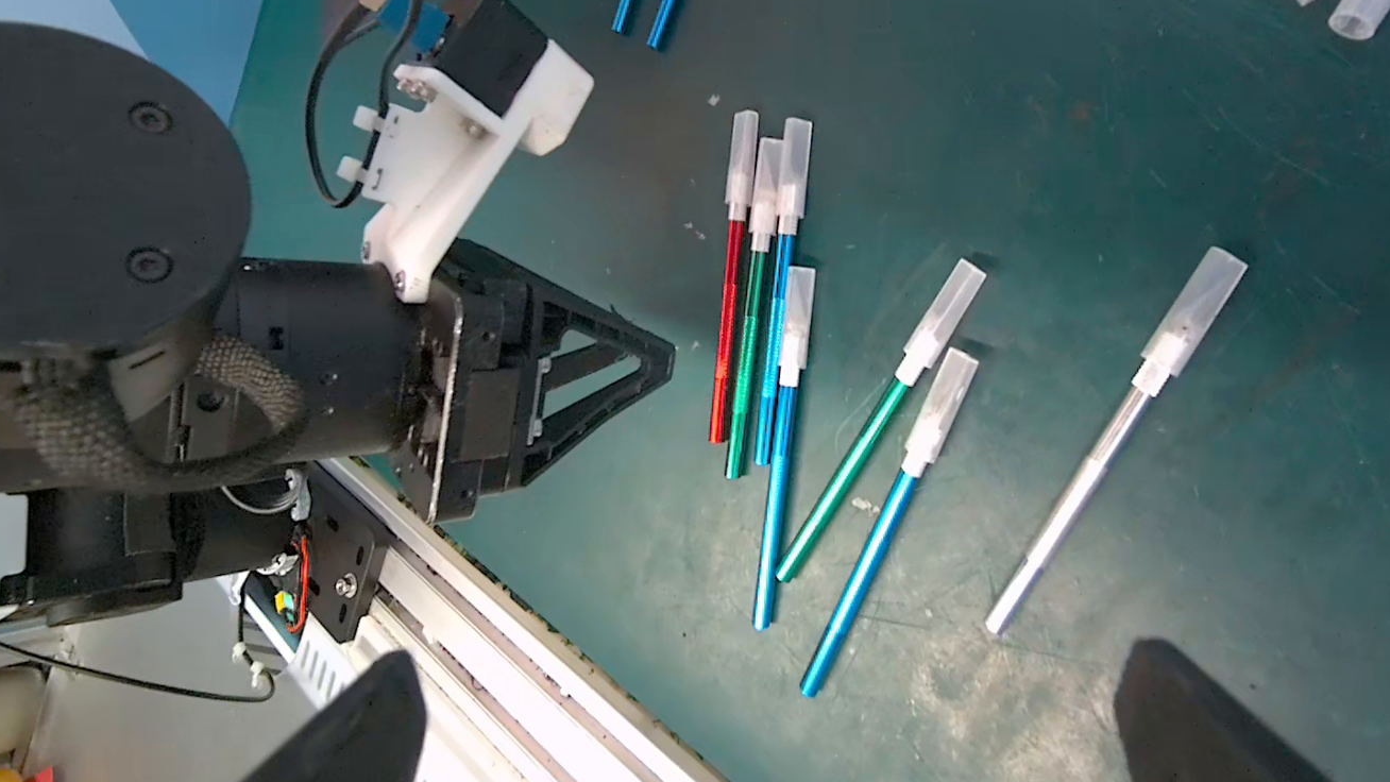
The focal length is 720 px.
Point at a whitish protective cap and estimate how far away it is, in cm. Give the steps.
Position in the image: (936, 328)
Endpoints: (903, 381), (975, 267)
Apparent span = √((975 − 903)² + (381 − 267)²) = 135 px
Physical span ≈ 4.9 cm
Depth = focal length × physical span / apparent span = 720 × 4.9 / 135 = 26.1 cm
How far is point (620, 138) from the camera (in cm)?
37.9
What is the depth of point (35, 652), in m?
0.595
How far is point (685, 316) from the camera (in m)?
0.344
